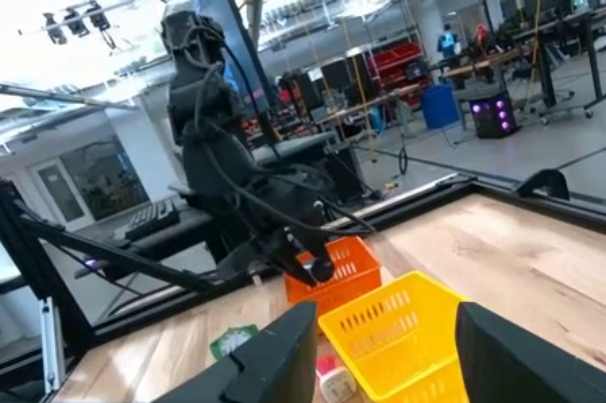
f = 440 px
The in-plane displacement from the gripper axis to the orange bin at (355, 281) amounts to 0.1 inches left and 6.0 inches down.
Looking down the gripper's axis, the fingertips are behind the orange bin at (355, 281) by 13.8 inches.
